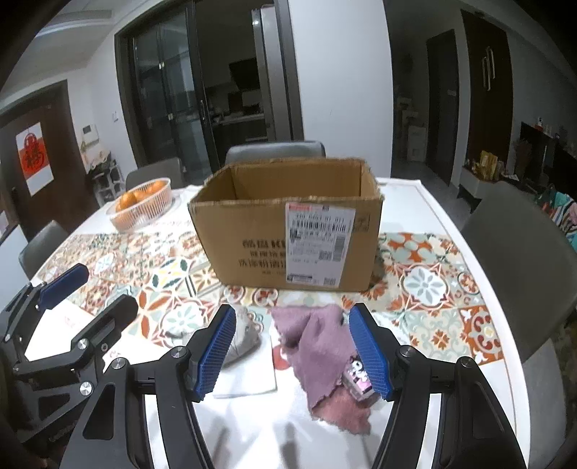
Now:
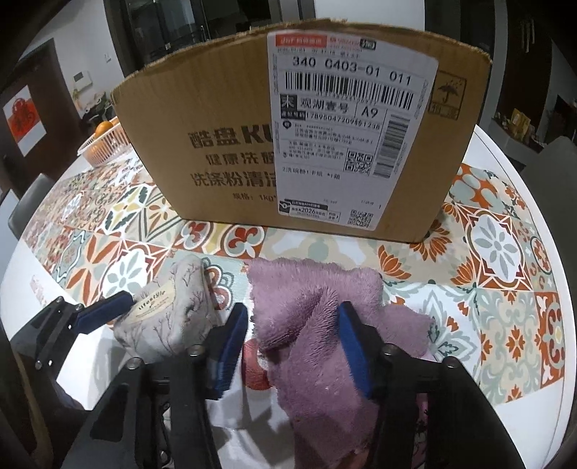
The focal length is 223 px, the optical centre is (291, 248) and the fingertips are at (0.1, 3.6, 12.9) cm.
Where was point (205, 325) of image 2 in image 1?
[253, 338]
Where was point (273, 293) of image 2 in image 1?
[287, 322]
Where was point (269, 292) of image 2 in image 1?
[284, 322]
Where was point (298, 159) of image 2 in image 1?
[297, 255]
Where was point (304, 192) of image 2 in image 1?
[300, 270]
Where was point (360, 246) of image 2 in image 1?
[331, 296]
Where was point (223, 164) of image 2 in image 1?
[258, 256]
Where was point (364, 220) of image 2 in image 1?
[331, 282]
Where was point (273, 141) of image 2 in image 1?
[286, 248]
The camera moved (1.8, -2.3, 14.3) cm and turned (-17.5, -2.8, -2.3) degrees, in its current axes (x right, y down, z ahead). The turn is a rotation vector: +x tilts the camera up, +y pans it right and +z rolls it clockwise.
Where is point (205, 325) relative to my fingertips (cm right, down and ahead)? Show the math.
In image 1: (253, 338)
Lens distortion: large, but it has little effect on this depth
Without the rotation = (253, 338) rotated by (17.5, 2.8, 2.3) degrees = (264, 264)
Disparity in y = 264 - 325 = -61 px
Pixels from centre = 264 - 248 = 16 px
Depth = (focal length × move down - pixels from centre × move ahead) / disparity = (223 × (-2.3) - 16 × 14.3) / (-61) = (-512.9 - 228.8) / (-61) = -741.7 / (-61) = 12.2 cm
Right of the camera ≈ -5.2 cm
Down from the camera ≈ 4.7 cm
From the fingertips = (right, down, depth) - fingertips = (-5.2, 4.7, 12.2) - (0.1, 3.6, 12.9) = (-5.3, 1.1, -0.7) cm
Would closing now pinch that exact spot? no
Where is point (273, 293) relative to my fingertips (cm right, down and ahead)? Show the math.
In image 1: (287, 322)
Lens distortion: small
Without the rotation = (287, 322) rotated by (17.5, 2.8, 2.3) degrees = (296, 251)
Disparity in y = 251 - 293 = -42 px
Pixels from centre = 251 - 248 = 3 px
Depth = (focal length × move down - pixels from centre × move ahead) / disparity = (223 × (-2.3) - 3 × 14.3) / (-42) = (-512.9 - 42.9) / (-42) = -555.8 / (-42) = 13.2 cm
Right of the camera = (x - centre x) × depth / focal length = (273 - 291) × 13.2 / 223 = -1.1 cm
Down from the camera = (y - centre y) × depth / focal length = (293 - 248) × 13.2 / 223 = 2.7 cm
From the fingertips = (right, down, depth) - fingertips = (-1.1, 2.7, 13.2) - (0.1, 3.6, 12.9) = (-1.2, -0.9, 0.3) cm
Would closing now pinch that exact spot? maybe
